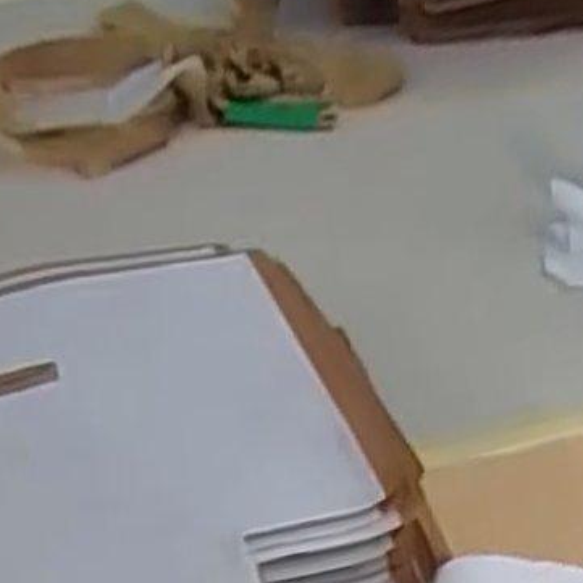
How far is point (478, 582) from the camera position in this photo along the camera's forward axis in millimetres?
337

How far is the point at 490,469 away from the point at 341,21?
562 mm

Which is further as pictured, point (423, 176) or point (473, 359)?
point (423, 176)

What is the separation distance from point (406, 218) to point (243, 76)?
0.494 ft

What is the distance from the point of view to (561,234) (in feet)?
1.98

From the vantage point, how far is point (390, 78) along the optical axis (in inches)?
31.90

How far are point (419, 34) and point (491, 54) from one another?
0.05m

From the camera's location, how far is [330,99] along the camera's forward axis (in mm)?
808

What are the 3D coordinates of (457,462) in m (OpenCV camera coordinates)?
(0.065, 0.067, 0.473)

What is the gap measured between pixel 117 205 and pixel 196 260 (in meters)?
0.28

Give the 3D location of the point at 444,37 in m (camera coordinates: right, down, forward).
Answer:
(0.111, -0.182, 0.893)

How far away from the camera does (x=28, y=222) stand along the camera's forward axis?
0.84 metres

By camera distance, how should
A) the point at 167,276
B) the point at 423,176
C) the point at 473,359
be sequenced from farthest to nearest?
1. the point at 423,176
2. the point at 473,359
3. the point at 167,276

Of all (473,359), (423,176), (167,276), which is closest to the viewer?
(167,276)

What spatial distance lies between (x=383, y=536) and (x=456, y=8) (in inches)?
23.11

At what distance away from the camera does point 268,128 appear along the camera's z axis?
792 mm

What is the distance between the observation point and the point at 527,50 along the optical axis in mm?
868

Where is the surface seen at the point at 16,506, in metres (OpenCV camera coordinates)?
(-0.104, 0.082, 0.475)

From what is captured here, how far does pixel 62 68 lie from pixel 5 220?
12.7cm

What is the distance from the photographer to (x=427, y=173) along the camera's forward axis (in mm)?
853

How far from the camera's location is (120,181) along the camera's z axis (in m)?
0.77

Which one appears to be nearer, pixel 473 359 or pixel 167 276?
pixel 167 276
